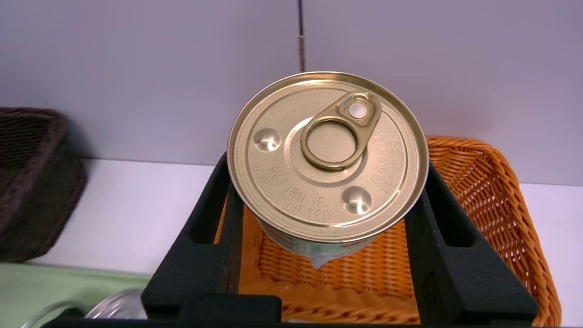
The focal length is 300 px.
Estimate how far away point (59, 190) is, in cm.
36.7
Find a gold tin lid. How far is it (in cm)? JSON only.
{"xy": [329, 153], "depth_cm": 9.7}
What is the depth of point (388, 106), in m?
0.109
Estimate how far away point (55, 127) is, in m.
0.356
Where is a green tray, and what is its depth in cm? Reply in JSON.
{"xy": [37, 286], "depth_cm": 34.8}
